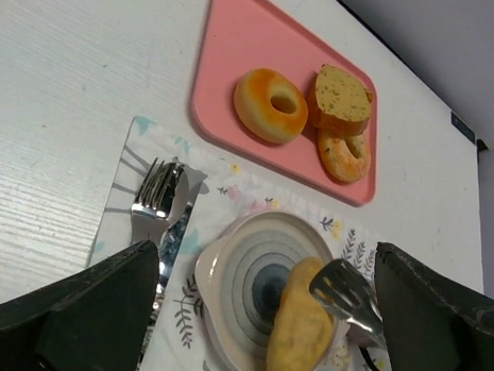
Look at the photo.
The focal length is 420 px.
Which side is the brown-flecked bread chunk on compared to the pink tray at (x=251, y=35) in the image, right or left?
Right.
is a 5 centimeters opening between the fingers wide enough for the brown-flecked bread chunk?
No.
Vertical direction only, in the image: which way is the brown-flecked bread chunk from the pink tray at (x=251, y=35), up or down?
Down.
